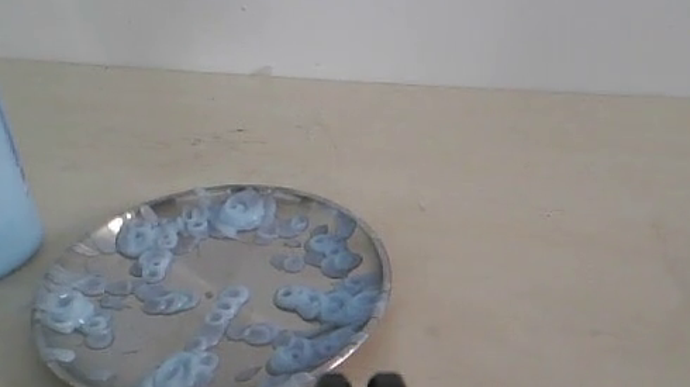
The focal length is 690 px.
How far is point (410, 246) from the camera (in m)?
0.45
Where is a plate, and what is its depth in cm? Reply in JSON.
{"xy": [217, 297], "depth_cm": 39.7}
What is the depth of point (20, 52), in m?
0.72
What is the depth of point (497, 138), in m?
0.57
